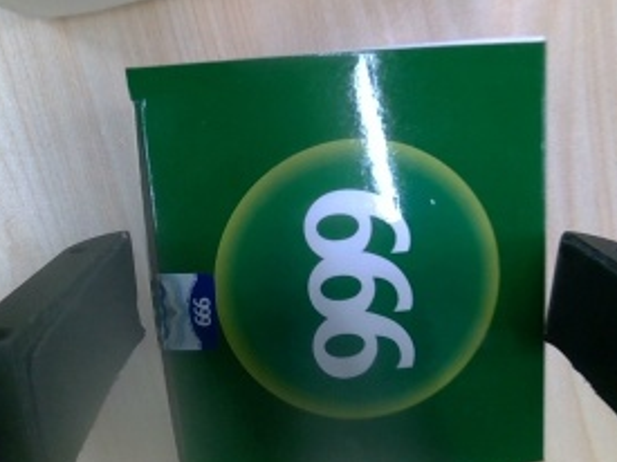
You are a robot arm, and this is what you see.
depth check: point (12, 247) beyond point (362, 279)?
Yes
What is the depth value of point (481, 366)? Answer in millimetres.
100 mm
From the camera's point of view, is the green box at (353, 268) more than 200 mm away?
No
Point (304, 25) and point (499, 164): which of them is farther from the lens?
Point (304, 25)
